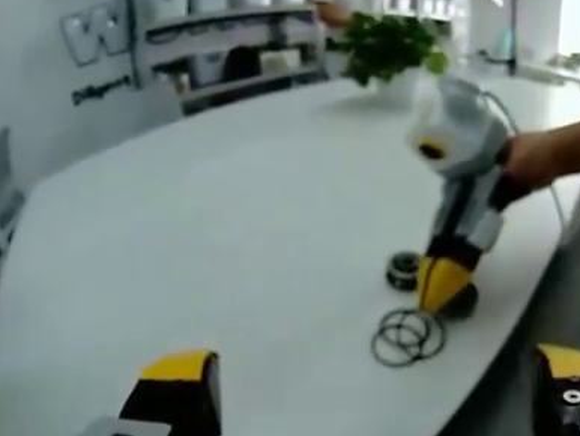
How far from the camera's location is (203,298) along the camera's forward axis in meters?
0.34

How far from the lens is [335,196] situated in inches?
18.80

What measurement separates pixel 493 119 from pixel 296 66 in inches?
106.02

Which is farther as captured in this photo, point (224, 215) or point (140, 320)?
point (224, 215)

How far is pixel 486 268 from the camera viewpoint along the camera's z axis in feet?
0.97

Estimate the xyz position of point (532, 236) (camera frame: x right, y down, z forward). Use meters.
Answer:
(0.301, 0.027, 0.317)

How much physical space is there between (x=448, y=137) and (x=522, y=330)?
0.21 metres

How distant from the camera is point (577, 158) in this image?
0.21 meters

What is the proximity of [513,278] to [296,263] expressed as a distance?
0.788 ft

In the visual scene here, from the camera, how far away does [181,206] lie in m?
0.53

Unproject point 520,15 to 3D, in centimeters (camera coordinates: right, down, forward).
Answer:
(342.5, -327.5, 330.9)

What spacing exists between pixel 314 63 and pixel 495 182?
9.428 ft

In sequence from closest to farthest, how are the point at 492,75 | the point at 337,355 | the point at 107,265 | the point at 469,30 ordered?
the point at 337,355 → the point at 107,265 → the point at 492,75 → the point at 469,30

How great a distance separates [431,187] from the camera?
1.509 feet

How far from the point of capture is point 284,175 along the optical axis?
568 mm

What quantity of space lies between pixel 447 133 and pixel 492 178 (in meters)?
0.05

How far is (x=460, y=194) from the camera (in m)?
0.26

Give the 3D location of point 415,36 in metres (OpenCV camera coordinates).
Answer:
(0.329, -0.517, 0.748)

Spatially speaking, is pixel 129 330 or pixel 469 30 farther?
pixel 469 30

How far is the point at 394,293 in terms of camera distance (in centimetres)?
29.5

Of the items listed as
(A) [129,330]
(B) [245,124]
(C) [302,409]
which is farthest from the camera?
(B) [245,124]

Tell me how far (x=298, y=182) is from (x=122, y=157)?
0.63 m

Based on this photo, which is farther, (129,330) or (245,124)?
(245,124)
